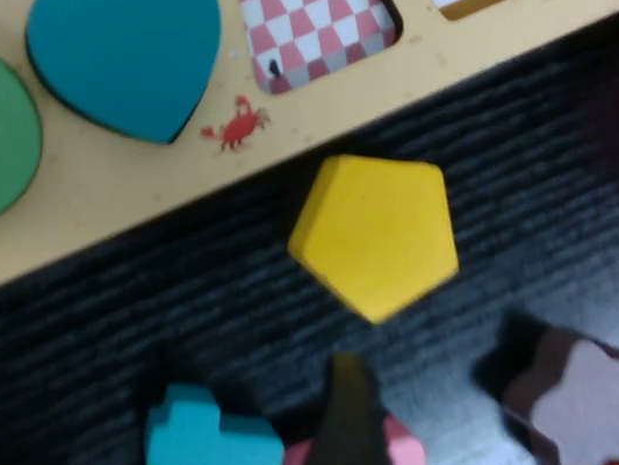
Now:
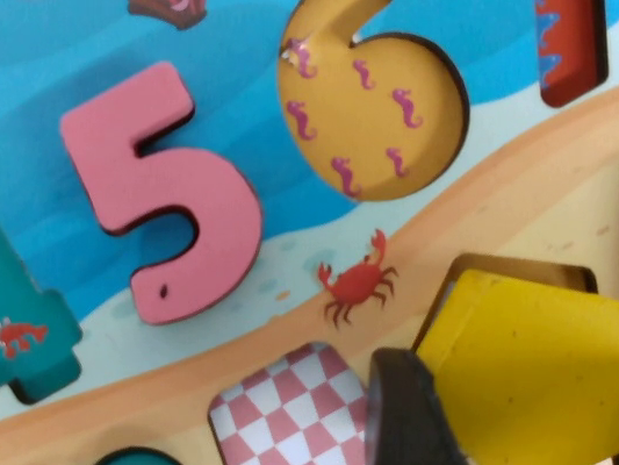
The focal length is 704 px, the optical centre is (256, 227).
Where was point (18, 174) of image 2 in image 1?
out of view
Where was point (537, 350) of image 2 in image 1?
out of view
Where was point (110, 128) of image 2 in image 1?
out of view
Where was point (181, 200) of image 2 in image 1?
out of view
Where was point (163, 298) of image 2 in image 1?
out of view
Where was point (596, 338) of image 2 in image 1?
out of view
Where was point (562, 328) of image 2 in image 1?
out of view
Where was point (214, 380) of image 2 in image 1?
out of view
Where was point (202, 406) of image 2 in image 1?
out of view
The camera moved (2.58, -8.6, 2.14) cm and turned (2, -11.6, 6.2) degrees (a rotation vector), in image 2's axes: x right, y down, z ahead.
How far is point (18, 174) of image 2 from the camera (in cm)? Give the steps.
In image 1: out of view, so can't triangulate
Estimated depth ≈ 12.0 cm
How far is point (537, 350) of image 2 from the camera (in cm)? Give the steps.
In image 1: out of view, so can't triangulate
Estimated depth ≈ 10.8 cm
